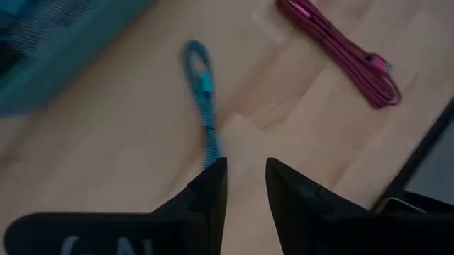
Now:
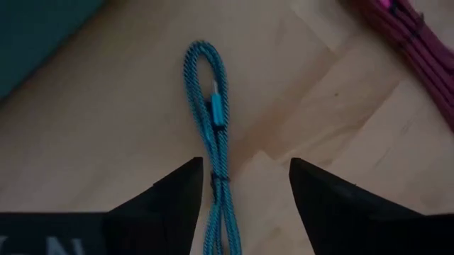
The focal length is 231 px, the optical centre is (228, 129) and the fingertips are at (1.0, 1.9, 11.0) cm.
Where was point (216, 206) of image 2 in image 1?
[210, 148]
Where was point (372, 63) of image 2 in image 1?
[305, 53]
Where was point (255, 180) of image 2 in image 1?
[234, 134]
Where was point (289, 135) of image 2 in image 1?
[254, 102]
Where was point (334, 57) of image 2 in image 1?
[280, 49]
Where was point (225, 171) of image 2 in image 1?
[214, 124]
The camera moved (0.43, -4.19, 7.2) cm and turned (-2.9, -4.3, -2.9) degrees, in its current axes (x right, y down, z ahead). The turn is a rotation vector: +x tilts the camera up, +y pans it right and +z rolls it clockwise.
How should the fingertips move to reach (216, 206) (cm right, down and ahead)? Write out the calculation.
Match in image 1: (210, 148)
Lens distortion: small
Corrected for the turn = (210, 148) rotated by (2.9, 4.3, 2.9) degrees = (227, 136)
Parallax in y = 136 - 206 = -70 px
Pixels from centre = 136 - 129 = 7 px
Depth = (focal length * move down - pixels from centre * move ahead) / parallax = (231 * (-4.19) - 7 * 7.2) / (-70) = (-967.89 - 50.4) / (-70) = -1018.29 / (-70) = 14.5 cm
Right of the camera = (x - centre x) * depth / focal length = (216 - 228) * 14.5 / 231 = -0.8 cm
Down from the camera = (y - centre y) * depth / focal length = (206 - 129) * 14.5 / 231 = 4.8 cm
From the fingertips = (right, down, depth) - fingertips = (-0.8, 4.8, 14.5) - (1.0, 1.9, 11.0) = (-1.8, 2.9, 3.5) cm
Would closing now pinch that exact spot? no
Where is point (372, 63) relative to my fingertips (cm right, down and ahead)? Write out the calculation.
Match in image 1: (305, 53)
Lens distortion: small
Corrected for the turn = (305, 53) rotated by (2.9, 4.3, 2.9) degrees = (331, 42)
Parallax in x = 331 - 372 = -41 px
Pixels from centre = 331 - 228 = 103 px
Depth = (focal length * move right - pixels from centre * move ahead) / parallax = (231 * 0.43 - 103 * 7.2) / (-41) = (99.33 - 741.6) / (-41) = -642.27 / (-41) = 15.7 cm
Right of the camera ≈ 9.9 cm
Down from the camera ≈ -4.6 cm
From the fingertips = (right, down, depth) - fingertips = (9.9, -4.6, 15.7) - (1.0, 1.9, 11.0) = (8.9, -6.5, 4.7) cm
Would closing now pinch that exact spot? no
